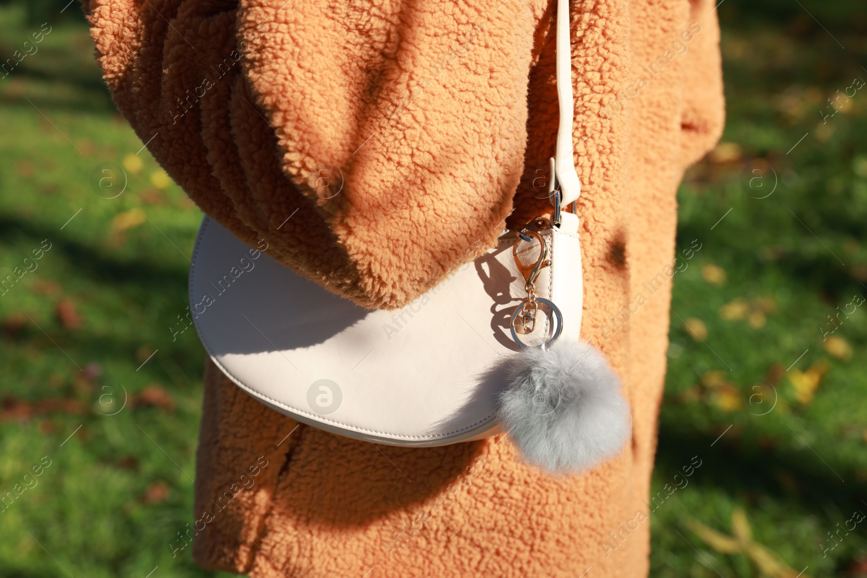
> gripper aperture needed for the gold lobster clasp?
21 mm.
